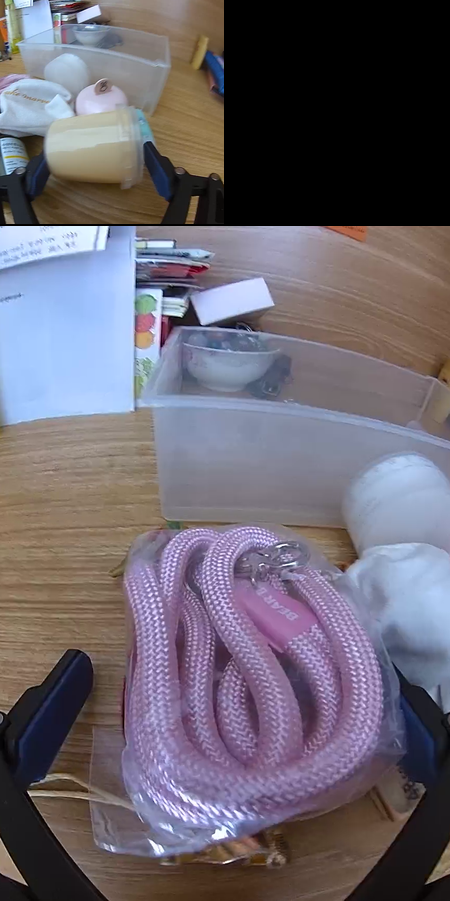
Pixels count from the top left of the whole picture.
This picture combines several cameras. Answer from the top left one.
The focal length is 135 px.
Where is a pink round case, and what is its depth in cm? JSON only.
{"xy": [101, 99], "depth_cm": 13.8}
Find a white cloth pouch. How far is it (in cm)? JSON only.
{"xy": [29, 106], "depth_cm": 12.4}
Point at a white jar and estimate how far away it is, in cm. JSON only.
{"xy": [66, 71], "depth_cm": 15.9}
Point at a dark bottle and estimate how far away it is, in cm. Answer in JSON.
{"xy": [7, 156], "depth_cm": 8.9}
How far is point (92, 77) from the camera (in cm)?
18.2
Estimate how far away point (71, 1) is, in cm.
27.9
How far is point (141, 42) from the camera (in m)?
0.255
